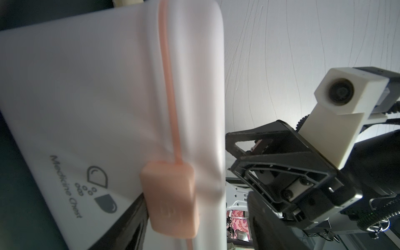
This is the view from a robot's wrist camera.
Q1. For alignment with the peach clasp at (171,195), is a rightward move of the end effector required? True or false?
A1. False

